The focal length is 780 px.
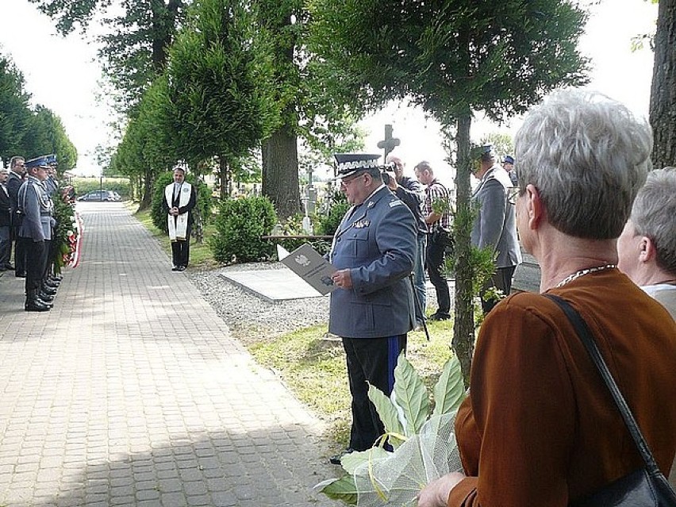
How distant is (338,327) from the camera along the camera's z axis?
4.97 m

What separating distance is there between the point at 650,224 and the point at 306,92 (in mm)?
19518

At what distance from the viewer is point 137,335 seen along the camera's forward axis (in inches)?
390

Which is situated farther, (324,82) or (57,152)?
(57,152)

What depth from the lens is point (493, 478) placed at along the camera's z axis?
1.51 metres

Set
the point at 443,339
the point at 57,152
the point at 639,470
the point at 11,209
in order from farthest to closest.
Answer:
the point at 57,152 → the point at 11,209 → the point at 443,339 → the point at 639,470

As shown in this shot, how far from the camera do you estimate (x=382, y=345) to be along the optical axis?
16.1 feet

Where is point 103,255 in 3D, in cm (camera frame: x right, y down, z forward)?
(-630, 6, 2088)

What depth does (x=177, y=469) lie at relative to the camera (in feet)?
17.4

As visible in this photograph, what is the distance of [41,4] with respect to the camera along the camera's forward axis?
2791cm

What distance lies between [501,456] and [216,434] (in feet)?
16.0

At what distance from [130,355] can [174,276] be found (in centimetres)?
742

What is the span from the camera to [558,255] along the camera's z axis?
1.68m

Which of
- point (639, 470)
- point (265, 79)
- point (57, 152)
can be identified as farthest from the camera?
point (57, 152)

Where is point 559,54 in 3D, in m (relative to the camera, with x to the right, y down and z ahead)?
(1.68, -1.51, 5.89)

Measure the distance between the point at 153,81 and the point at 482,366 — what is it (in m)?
27.1

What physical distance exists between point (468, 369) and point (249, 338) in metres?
3.84

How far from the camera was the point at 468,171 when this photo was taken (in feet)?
20.9

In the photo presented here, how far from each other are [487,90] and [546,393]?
4.78 metres

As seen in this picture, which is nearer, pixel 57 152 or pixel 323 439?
pixel 323 439

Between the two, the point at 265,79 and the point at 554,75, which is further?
the point at 265,79

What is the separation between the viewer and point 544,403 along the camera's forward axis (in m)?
1.44

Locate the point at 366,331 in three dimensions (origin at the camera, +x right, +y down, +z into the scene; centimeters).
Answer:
(18, 49, 486)
